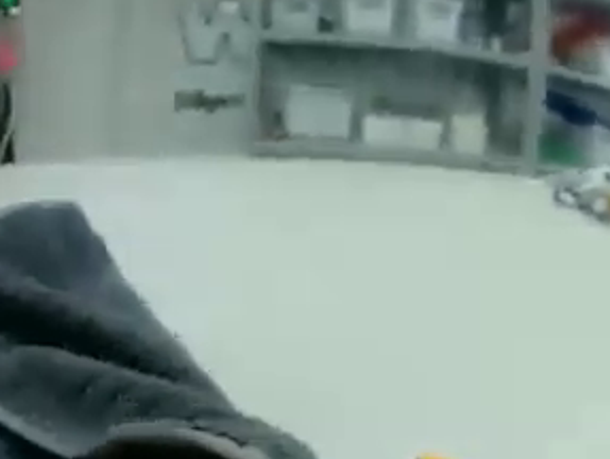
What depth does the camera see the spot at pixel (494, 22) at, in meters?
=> 2.561 meters, roughly.
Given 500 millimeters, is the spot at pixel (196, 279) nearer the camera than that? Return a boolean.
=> true
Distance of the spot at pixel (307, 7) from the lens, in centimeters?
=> Somewhere near 215.4 centimeters.
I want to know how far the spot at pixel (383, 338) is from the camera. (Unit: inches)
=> Maybe 11.1 inches.
